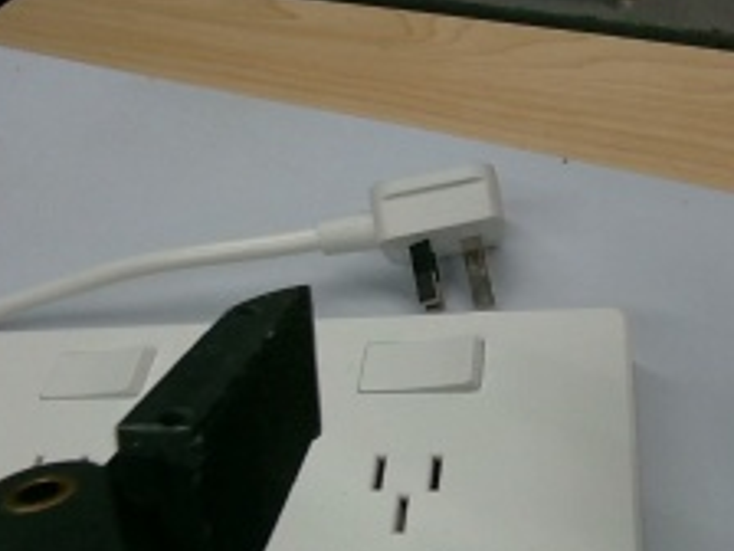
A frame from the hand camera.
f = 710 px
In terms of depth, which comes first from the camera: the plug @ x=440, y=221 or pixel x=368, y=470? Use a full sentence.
Of the plug @ x=440, y=221 and pixel x=368, y=470, the camera is closer to pixel x=368, y=470.
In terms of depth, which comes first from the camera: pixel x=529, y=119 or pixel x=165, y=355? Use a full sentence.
Of pixel x=529, y=119 and pixel x=165, y=355, the camera is closer to pixel x=165, y=355.
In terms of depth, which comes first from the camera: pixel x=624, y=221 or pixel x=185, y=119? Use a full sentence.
Of pixel x=624, y=221 and pixel x=185, y=119, the camera is closer to pixel x=624, y=221.
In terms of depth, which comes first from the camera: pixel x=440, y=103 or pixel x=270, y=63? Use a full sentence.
Of pixel x=440, y=103 and pixel x=270, y=63, the camera is closer to pixel x=440, y=103.
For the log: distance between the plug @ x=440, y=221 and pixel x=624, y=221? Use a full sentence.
The distance from the plug @ x=440, y=221 to pixel x=624, y=221 is 2.4 inches.
